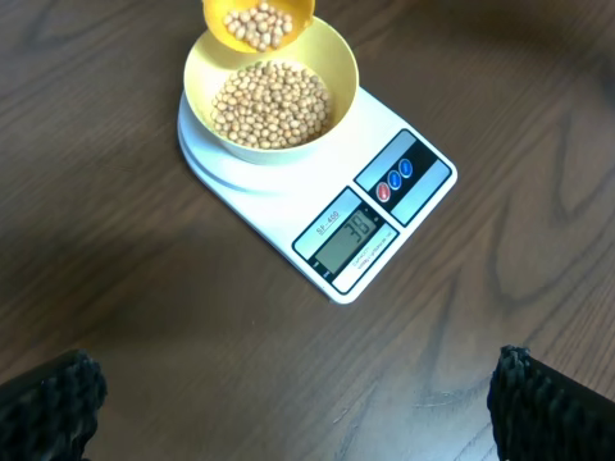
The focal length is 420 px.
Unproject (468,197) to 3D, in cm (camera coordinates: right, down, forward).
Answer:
(13.5, -2.8, 35.3)

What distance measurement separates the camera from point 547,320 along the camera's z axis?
322 mm

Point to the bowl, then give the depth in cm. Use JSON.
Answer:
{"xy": [333, 67], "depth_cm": 31.2}

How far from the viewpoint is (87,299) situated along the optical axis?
12.06 inches

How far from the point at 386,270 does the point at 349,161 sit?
9.1 cm

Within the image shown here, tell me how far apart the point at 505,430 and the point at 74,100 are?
0.401m

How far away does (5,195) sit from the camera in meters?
0.330

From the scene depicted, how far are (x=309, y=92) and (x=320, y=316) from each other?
0.171 m

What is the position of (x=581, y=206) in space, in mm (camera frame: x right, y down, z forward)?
(233, -20, 356)

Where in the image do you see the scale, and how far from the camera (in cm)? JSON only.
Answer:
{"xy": [386, 204], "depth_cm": 32.7}

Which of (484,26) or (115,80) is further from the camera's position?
(484,26)

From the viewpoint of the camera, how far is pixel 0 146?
34.3 centimetres

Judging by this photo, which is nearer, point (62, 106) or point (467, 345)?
point (467, 345)

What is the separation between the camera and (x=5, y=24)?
38.5 centimetres

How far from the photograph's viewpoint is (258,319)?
1.014 ft

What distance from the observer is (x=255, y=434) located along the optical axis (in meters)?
0.283

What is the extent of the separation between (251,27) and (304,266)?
0.538 ft

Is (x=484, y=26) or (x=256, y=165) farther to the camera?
(x=484, y=26)

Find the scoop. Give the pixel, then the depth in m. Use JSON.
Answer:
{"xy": [259, 21], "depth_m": 0.259}

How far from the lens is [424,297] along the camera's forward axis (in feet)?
1.055
